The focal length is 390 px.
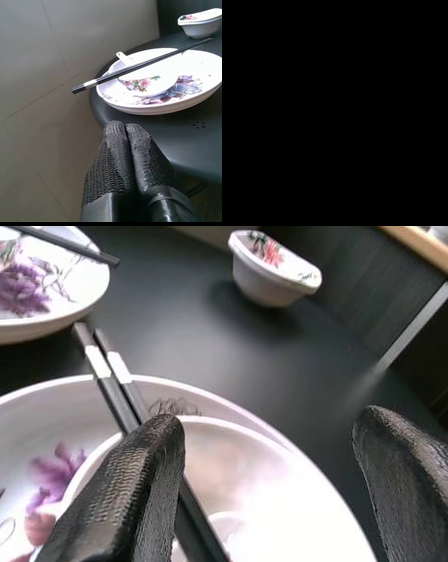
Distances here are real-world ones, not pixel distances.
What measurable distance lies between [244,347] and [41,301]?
0.191 m

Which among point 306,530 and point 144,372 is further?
point 144,372

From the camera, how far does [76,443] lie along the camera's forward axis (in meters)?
0.209

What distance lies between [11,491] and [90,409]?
57 millimetres

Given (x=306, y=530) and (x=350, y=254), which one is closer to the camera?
(x=306, y=530)

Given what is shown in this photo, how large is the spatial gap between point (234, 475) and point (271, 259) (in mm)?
406

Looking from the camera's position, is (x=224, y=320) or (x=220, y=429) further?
(x=224, y=320)

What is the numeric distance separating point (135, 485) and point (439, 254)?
0.557 m

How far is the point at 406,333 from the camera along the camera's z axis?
0.542 m

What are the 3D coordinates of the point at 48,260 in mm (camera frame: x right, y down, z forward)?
(-137, -104, 309)

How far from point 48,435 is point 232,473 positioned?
0.095 metres

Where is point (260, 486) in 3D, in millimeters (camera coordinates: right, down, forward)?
(20, 50, 211)

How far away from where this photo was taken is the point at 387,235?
553mm

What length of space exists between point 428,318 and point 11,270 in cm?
49.0

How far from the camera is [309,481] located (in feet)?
0.692

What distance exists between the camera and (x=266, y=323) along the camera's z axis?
1.550 ft

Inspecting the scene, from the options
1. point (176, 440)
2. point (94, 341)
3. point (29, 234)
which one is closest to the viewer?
point (176, 440)

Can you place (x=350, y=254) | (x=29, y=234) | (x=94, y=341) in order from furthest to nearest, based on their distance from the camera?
(x=350, y=254) → (x=29, y=234) → (x=94, y=341)

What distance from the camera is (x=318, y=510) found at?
0.683 ft

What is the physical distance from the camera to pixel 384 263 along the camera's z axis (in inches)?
22.03

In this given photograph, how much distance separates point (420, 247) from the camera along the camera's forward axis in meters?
0.514

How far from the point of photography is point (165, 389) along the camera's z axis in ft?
0.768

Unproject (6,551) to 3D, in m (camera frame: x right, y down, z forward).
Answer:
(-0.088, 0.064, 0.160)
